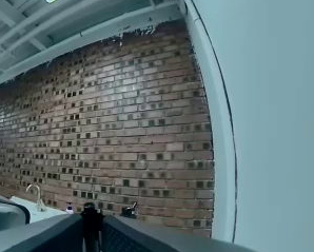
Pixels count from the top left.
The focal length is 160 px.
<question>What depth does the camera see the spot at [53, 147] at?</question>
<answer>Maybe 1.23 m.</answer>
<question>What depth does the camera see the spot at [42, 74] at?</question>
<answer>Maybe 1.52 m.</answer>
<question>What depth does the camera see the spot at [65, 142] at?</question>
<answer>Maybe 1.23 m.</answer>
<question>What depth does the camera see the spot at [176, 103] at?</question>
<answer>Maybe 1.19 m.</answer>
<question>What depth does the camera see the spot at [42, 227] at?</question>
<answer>Maybe 0.06 m.</answer>
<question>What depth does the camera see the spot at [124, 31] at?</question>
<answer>Maybe 1.46 m.</answer>
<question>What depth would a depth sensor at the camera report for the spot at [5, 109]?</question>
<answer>1.52 m.</answer>
